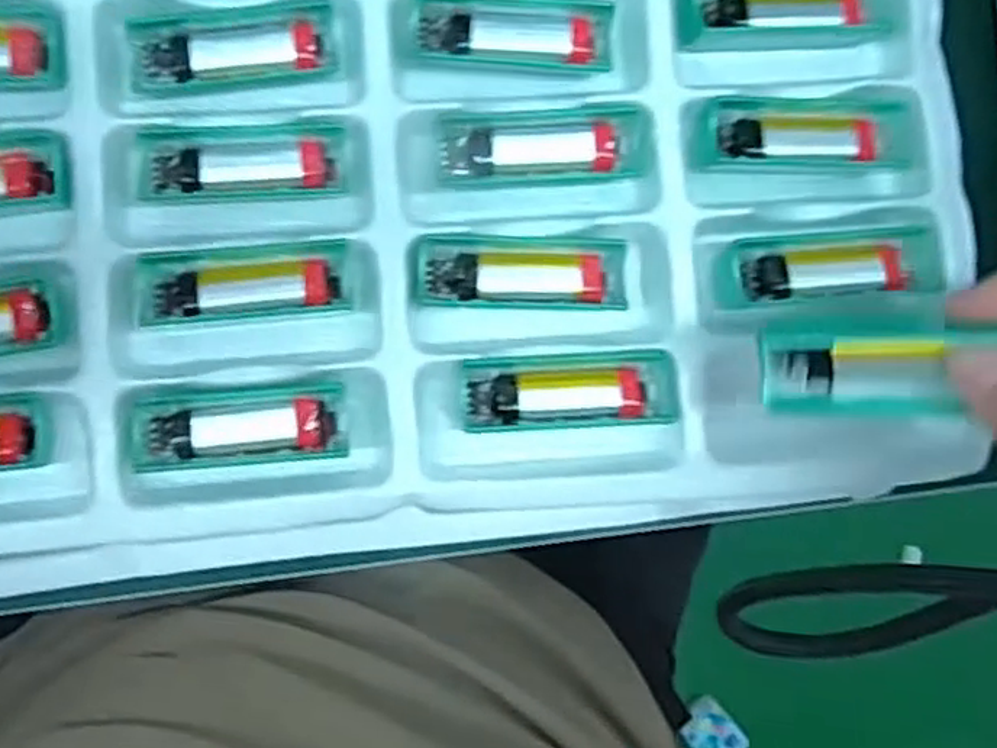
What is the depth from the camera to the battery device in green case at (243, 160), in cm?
35.5
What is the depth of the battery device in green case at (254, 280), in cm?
35.0
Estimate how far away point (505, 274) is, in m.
0.347
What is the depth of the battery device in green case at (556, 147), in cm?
35.9
